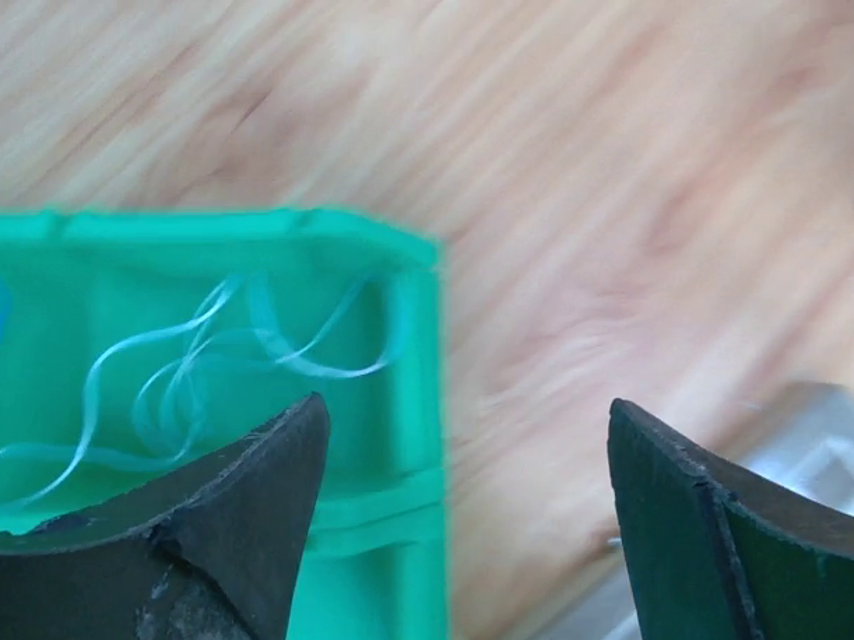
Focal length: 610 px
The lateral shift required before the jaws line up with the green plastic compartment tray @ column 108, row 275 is 17.1 centimetres to the left.
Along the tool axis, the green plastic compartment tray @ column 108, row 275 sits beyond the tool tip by 12.2 centimetres.
